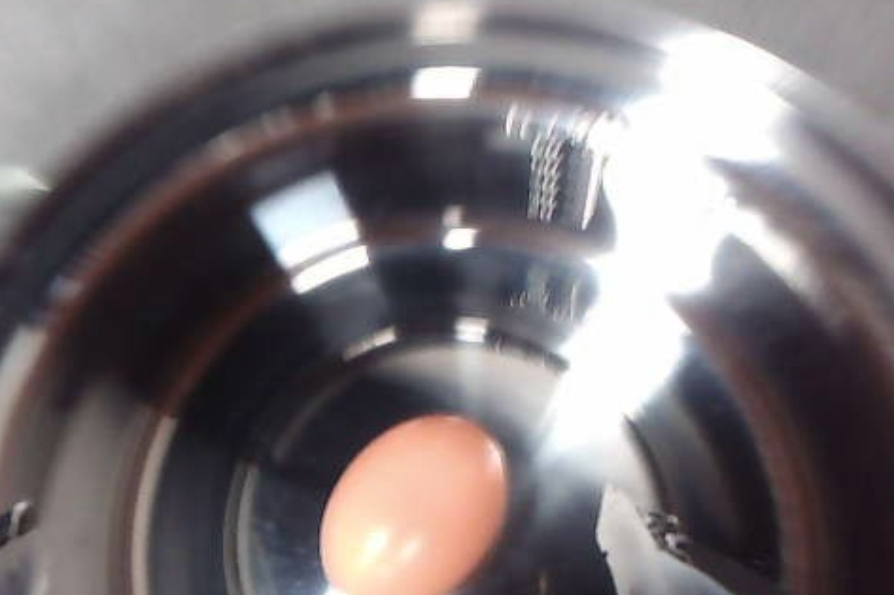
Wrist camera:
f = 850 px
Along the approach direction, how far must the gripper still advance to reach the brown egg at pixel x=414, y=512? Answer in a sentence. The forward distance from the fingertips along the gripper's pointing direction to the brown egg at pixel x=414, y=512 is 6.7 cm.
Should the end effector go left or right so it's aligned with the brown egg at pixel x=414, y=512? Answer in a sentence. In the photo, the brown egg at pixel x=414, y=512 is found to the right of the gripper.
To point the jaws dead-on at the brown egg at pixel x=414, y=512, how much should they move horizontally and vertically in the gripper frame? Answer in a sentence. The gripper should go 2.1 cm to the right and 3.8 cm down.
